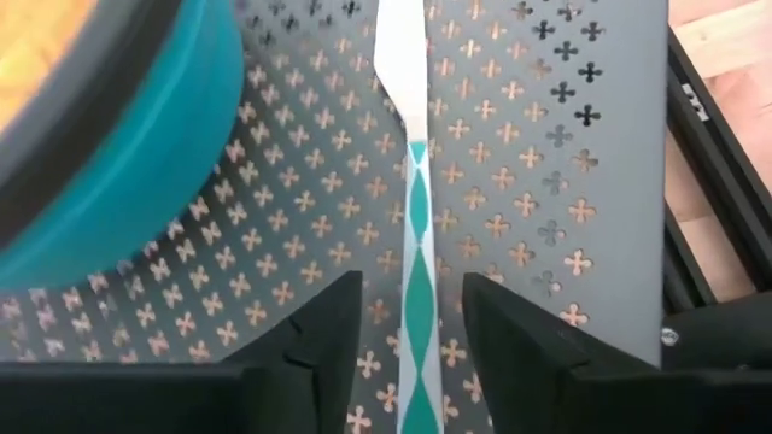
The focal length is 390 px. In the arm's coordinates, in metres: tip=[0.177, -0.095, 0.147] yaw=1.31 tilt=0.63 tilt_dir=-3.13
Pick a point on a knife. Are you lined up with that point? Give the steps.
Knife: pixel (411, 241)
Spot straight below the gripper: (425, 288)
Error right in the picture ≈ -0.003 m
Error up in the picture ≈ 0.016 m
Picture right, in the arm's axes = (cos(yaw), sin(yaw)) = (cos(1.31), sin(1.31)) = (0.258, 0.966)
Picture up, in the arm's axes = (-sin(yaw), cos(yaw)) = (-0.966, 0.258)
Move = error right × picture right + error up × picture up = -0.003 × (0.258, 0.966) + 0.016 × (-0.966, 0.258) = (-0.016, 0.001) m
Target = tip + move = (0.177, -0.095) + (-0.016, 0.001) = (0.161, -0.094) m
Distance to move = √((-0.016)² + 0.001²) = 0.016 m
Lined up (within 0.02 m)? 0.016 < 0.02, so yes
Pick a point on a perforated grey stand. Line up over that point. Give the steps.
Perforated grey stand: pixel (530, 181)
Spot straight below the gripper: (425, 288)
Error right in the picture ≈ 0.034 m
Error up in the picture ≈ 0.034 m
Picture right, in the arm's axes = (cos(yaw), sin(yaw)) = (cos(1.31), sin(1.31)) = (0.258, 0.966)
Picture up, in the arm's axes = (-sin(yaw), cos(yaw)) = (-0.966, 0.258)
Move = error right × picture right + error up × picture up = 0.034 × (0.258, 0.966) + 0.034 × (-0.966, 0.258) = (-0.024, 0.042) m
Target = tip + move = (0.177, -0.095) + (-0.024, 0.042) = (0.153, -0.053) m
Distance to move = √((-0.024)² + 0.042²) = 0.048 m
Already lined up (within 0.02 m)? 0.048 ≥ 0.02, so no
